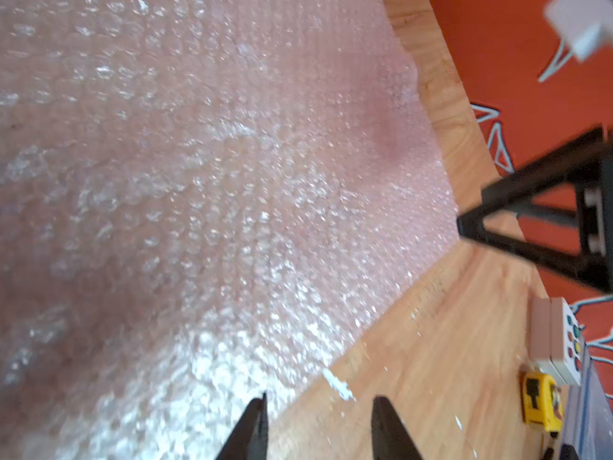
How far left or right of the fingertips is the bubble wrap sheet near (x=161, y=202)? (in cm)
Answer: 7.4 centimetres left to line up with the bubble wrap sheet.
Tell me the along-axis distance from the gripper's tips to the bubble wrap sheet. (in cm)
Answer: Roughly 7.6 centimetres ahead of the tips.
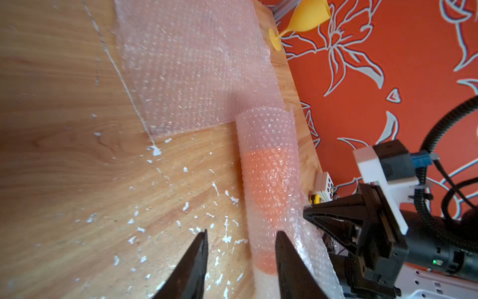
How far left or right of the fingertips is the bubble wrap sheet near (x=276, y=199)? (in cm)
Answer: 5.3 centimetres right to line up with the bubble wrap sheet near (x=276, y=199).
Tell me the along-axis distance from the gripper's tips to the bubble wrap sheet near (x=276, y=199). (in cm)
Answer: Roughly 12.5 centimetres ahead of the tips.
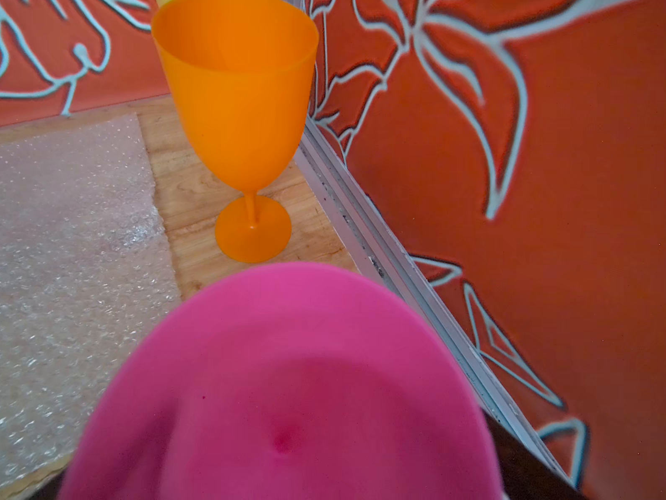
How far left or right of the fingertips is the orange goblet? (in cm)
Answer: 4.6 centimetres left to line up with the orange goblet.
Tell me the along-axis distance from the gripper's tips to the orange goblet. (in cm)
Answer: Roughly 14.9 centimetres ahead of the tips.
